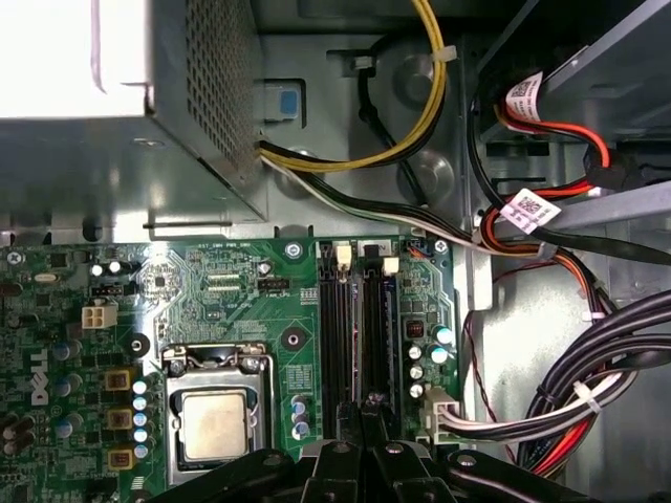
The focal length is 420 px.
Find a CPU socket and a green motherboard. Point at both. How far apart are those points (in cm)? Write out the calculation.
CPU socket: pixel (220, 385), depth ≈ 19.5 cm
Green motherboard: pixel (136, 345), depth ≈ 19.8 cm
Difference in the image plane ≈ 4.5 cm
Depth difference = 19.8 - 19.5 = 0.3 cm
Distance = sqrt(difference in the image plane^2 + depth difference^2) = sqrt(4.5^2 + 0.3^2) = 4.5 cm
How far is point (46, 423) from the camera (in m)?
0.196
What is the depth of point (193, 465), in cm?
19.4
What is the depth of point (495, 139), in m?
0.212
